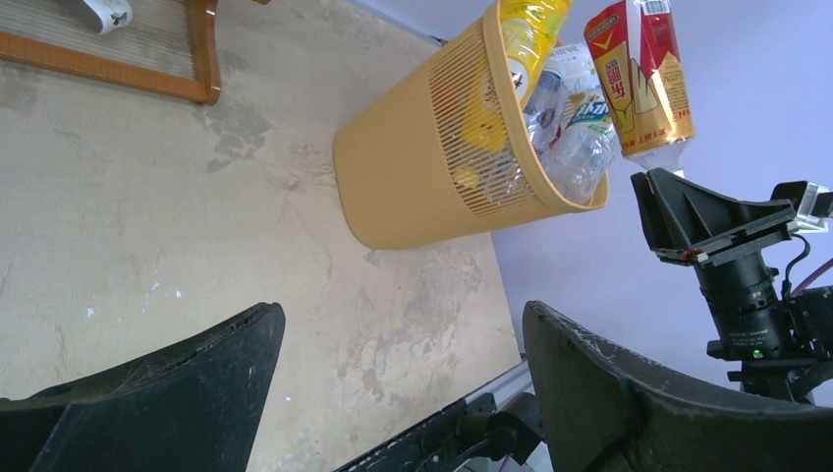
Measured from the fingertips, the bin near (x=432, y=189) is 35.6 centimetres away.
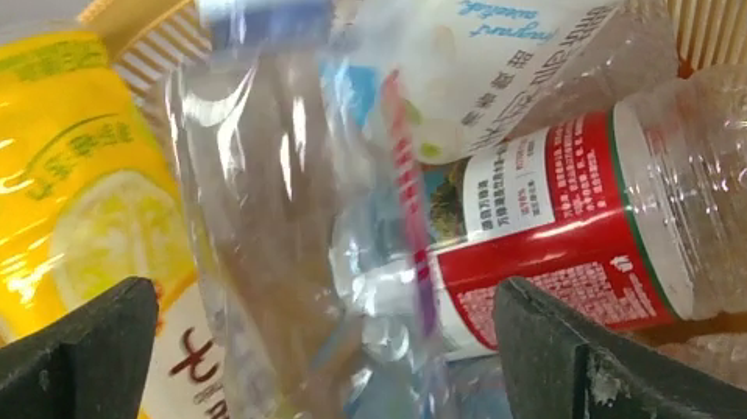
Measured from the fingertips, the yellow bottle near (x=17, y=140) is 9.0 centimetres away.
